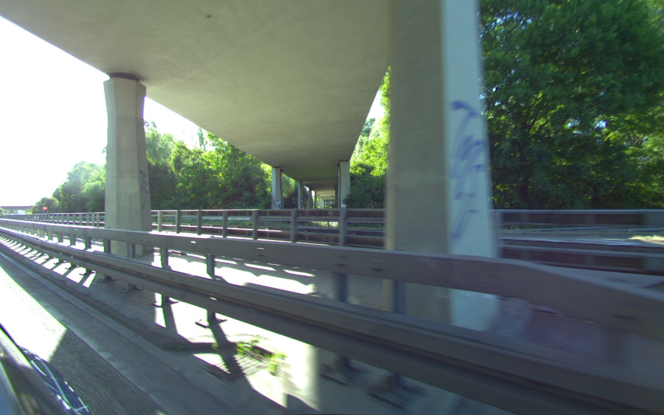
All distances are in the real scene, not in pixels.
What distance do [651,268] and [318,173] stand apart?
42.8 metres

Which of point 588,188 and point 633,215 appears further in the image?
point 588,188

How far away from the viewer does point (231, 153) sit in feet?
148

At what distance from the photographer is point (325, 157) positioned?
98.0 ft

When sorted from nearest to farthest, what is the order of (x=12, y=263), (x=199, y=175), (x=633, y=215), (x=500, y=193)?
(x=633, y=215), (x=12, y=263), (x=500, y=193), (x=199, y=175)

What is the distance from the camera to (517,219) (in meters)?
20.2

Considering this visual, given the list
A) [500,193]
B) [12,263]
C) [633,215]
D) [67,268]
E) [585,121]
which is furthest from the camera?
[500,193]

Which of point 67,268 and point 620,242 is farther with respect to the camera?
point 67,268

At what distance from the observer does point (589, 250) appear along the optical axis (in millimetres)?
3983

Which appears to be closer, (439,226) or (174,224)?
(439,226)

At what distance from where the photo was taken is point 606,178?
20.4 meters

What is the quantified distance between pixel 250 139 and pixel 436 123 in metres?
18.3

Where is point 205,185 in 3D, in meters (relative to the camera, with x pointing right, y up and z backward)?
(-15.10, 2.56, -42.85)

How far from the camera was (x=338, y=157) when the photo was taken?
98.3 ft

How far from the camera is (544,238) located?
1317 centimetres

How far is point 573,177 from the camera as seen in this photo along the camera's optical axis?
2208 cm

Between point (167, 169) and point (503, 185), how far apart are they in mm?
46420

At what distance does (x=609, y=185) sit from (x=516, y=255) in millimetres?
24118

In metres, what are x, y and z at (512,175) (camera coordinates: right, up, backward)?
(11.57, 1.86, -21.54)

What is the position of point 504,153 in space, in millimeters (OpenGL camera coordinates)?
(10496, 3069, -20441)

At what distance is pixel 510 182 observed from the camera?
935 inches

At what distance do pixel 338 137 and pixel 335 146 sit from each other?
10.4 feet

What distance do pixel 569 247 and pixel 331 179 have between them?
5566 cm
